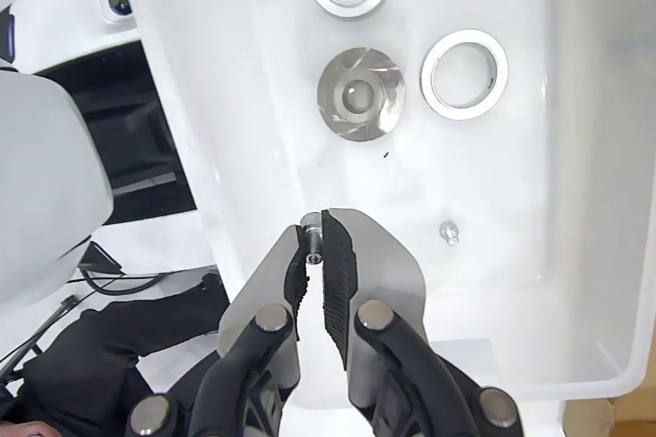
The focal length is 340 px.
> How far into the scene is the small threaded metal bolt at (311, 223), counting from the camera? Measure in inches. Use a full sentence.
The small threaded metal bolt at (311, 223) appears at a camera distance of 5.1 inches.
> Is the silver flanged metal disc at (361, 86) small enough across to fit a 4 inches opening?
Yep.
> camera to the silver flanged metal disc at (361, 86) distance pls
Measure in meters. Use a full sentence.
The estimated depth of the silver flanged metal disc at (361, 86) from the camera is 0.201 meters.
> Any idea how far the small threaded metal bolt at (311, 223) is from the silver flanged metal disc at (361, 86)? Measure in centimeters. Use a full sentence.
The Euclidean distance from the small threaded metal bolt at (311, 223) to the silver flanged metal disc at (361, 86) measures 11.3 centimeters.
